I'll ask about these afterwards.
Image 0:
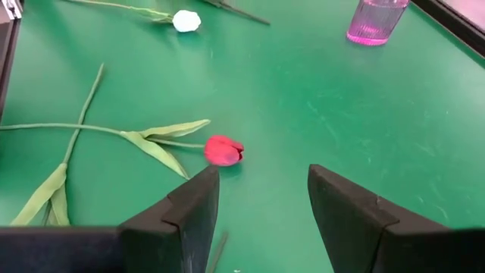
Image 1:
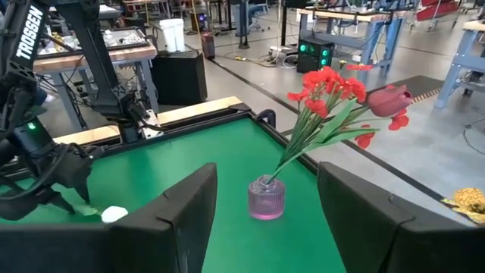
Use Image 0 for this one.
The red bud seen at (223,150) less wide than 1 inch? no
